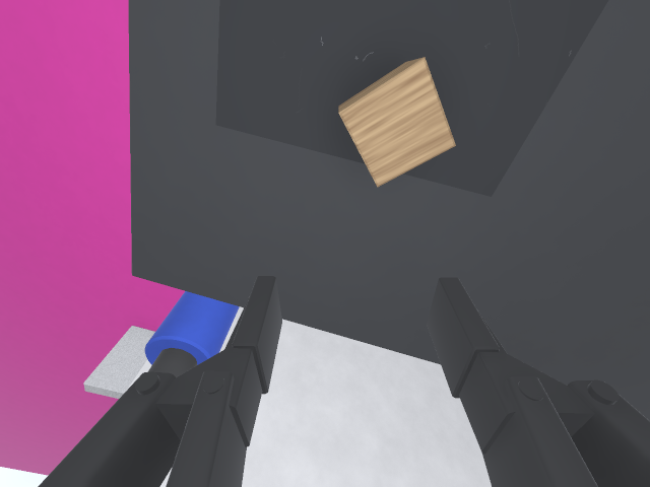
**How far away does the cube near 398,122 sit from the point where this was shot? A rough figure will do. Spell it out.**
seventeen centimetres

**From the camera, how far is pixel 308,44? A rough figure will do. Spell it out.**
twenty centimetres

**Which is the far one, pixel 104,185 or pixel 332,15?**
pixel 104,185

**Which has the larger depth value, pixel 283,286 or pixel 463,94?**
pixel 283,286

